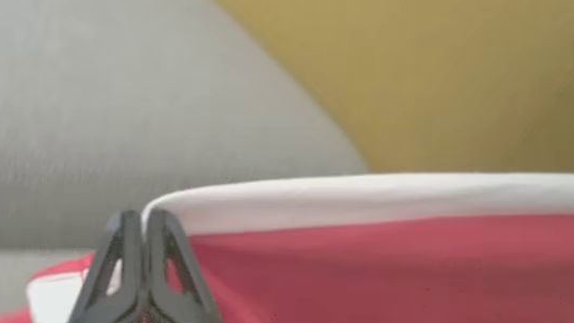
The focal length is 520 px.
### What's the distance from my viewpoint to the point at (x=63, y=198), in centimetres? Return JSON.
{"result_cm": 38.4}

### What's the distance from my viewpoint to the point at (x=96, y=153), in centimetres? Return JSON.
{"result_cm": 40.8}

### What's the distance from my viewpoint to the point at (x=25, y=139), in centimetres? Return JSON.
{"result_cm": 37.7}

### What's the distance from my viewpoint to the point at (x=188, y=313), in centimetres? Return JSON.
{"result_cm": 7.5}

